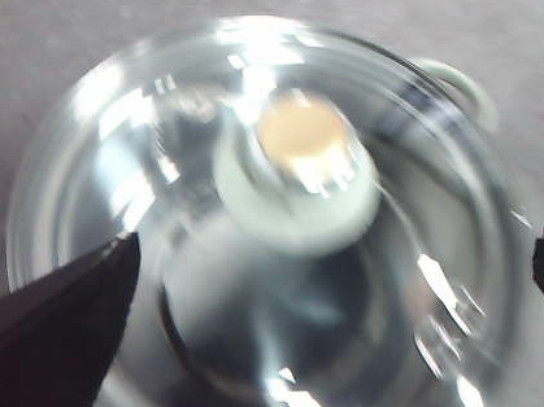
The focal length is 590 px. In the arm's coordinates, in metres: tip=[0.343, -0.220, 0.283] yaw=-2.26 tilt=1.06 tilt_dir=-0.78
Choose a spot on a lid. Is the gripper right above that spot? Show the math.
Lid: pixel (164, 246)
Where the gripper would land: below the picture
Error right in the picture ≈ -0.070 m
Error up in the picture ≈ 0.103 m
Picture right, in the arm's axes = (cos(yaw), sin(yaw)) = (cos(-2.26), sin(-2.26)) = (-0.636, -0.772)
Picture up, in the arm's axes = (-sin(yaw), cos(yaw)) = (0.772, -0.636)
Move = error right × picture right + error up × picture up = -0.070 × (-0.636, -0.772) + 0.103 × (0.772, -0.636) = (0.124, -0.011) m
Target = tip + move = (0.343, -0.220) + (0.124, -0.011) = (0.467, -0.231) m
Distance to move = √(0.124² + (-0.011)²) = 0.124 m
Lined up (within 0.02 m)? 0.124 ≥ 0.02, so no
